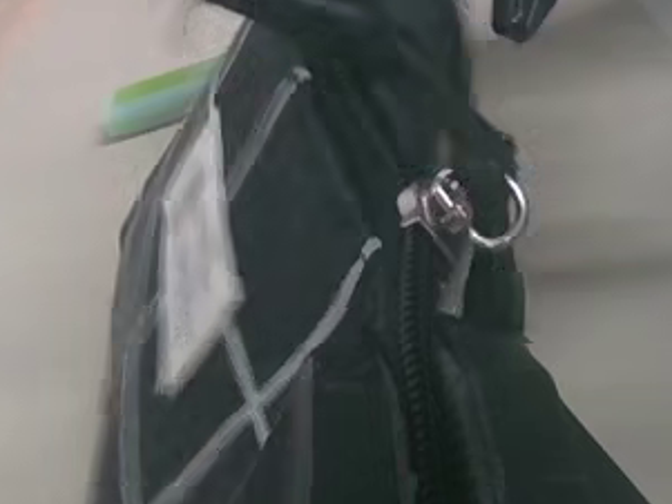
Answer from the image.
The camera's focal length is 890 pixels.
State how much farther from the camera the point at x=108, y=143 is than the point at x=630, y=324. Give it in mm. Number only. 180
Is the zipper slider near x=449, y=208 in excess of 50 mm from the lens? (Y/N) Y.
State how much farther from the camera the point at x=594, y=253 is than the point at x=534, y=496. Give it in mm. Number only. 179
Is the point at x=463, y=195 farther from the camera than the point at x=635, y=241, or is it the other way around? point at x=635, y=241
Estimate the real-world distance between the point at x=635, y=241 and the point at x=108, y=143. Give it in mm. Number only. 245
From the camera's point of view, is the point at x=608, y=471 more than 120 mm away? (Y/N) N.
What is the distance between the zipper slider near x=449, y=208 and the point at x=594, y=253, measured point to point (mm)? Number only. 150
